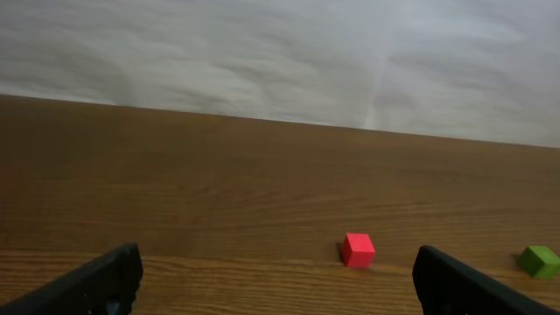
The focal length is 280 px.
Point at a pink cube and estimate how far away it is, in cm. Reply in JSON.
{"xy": [357, 249], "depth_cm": 30.4}
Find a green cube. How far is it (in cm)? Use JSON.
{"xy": [539, 261], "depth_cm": 33.0}
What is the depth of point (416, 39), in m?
0.569
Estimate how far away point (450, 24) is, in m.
0.556
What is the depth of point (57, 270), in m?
0.267
